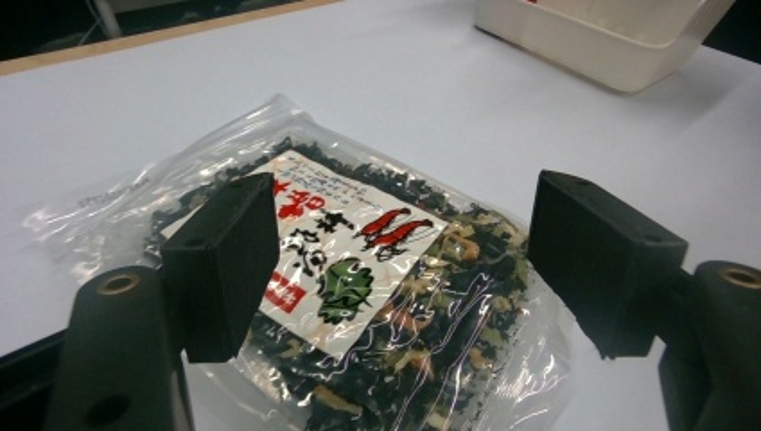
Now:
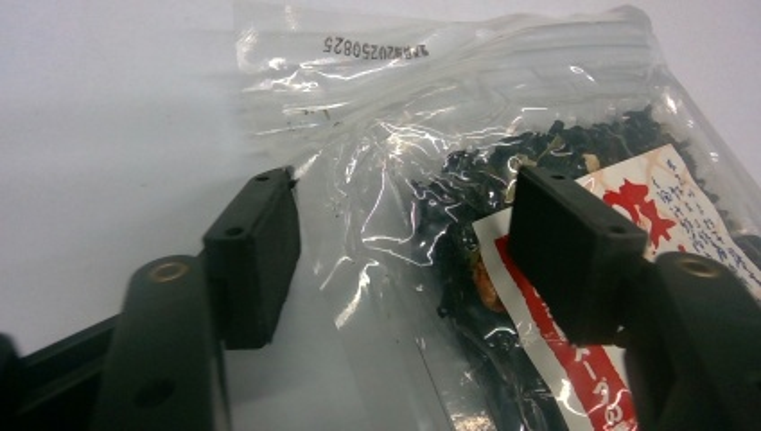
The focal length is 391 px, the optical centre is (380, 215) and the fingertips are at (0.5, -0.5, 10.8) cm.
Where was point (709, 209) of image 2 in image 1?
[319, 166]
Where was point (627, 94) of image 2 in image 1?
[273, 139]
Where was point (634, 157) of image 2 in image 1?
[262, 166]
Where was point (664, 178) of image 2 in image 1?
[286, 166]
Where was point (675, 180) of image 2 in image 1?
[294, 164]
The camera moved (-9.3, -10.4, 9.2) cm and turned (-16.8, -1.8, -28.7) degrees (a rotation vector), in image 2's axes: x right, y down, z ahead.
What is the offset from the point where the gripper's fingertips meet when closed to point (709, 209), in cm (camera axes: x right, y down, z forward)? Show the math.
In image 1: (319, 166)
Lens distortion: small
Without the rotation = (319, 166) rotated by (16.8, 1.8, 28.7) degrees = (390, 23)
Parallax in x = 390 − 709 = -319 px
Pixels from centre = 390 − 380 = 10 px
Depth = (focal length × move right − pixels from centre × move ahead) / parallax = (391 × (-9.3) − 10 × 9.2) / (-319) = (-3636.3 − 92) / (-319) = -3728.3 / (-319) = 11.7 cm
Right of the camera ≈ 10.0 cm
Down from the camera ≈ -0.2 cm
From the fingertips = (right, down, depth) − fingertips = (10.0, -0.2, 11.7) − (0.5, -0.5, 10.8) = (9.5, 0.3, 0.9) cm
Would closing now pinch that exact spot? no
